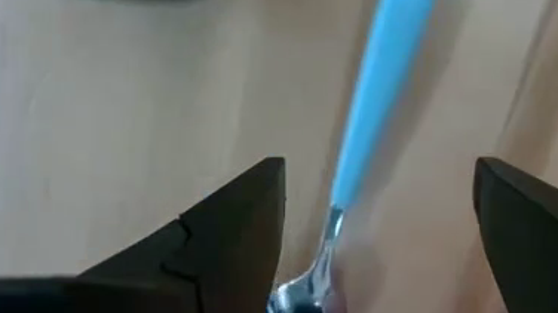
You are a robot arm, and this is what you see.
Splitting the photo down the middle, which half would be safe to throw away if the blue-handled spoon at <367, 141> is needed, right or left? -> Left
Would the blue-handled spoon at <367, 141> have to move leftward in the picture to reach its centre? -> Yes
